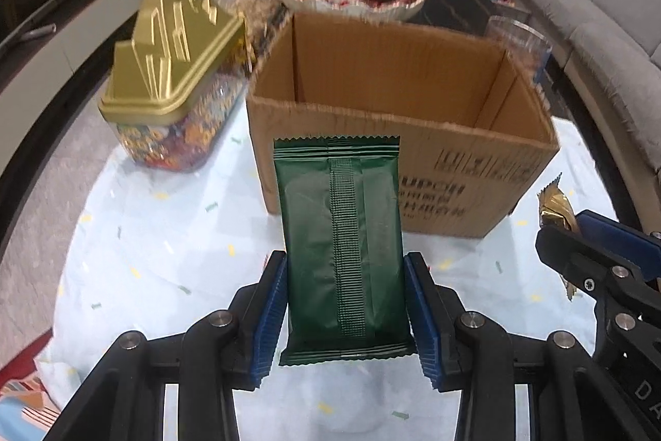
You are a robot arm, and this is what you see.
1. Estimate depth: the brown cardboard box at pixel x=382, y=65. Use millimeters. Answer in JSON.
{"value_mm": 321}
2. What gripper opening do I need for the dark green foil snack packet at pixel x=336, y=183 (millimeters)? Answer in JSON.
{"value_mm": 44}
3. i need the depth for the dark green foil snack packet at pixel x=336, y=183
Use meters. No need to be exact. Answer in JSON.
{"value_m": 0.13}
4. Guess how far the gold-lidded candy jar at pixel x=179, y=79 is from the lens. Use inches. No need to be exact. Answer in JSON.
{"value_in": 11}
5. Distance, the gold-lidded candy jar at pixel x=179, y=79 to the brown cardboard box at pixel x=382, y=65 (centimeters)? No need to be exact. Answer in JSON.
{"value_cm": 21}
